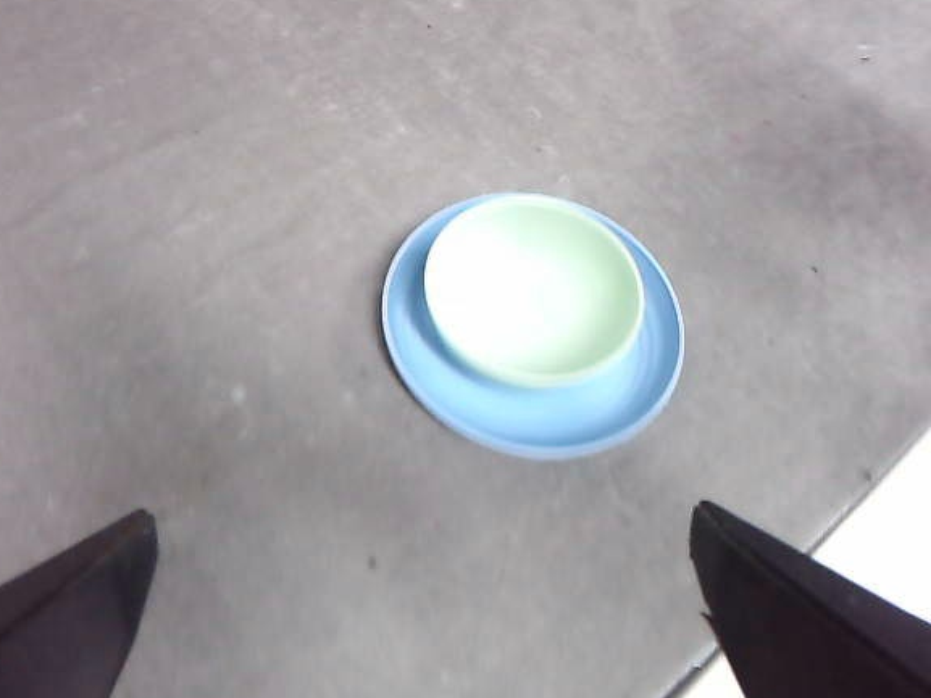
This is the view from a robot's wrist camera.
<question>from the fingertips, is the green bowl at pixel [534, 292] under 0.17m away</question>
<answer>No.</answer>
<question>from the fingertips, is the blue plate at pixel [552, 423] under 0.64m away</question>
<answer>Yes.</answer>
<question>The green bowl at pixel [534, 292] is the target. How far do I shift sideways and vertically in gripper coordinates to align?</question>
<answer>0.075m right and 0.070m down.</answer>
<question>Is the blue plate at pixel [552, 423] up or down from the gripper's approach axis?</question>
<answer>Down.</answer>
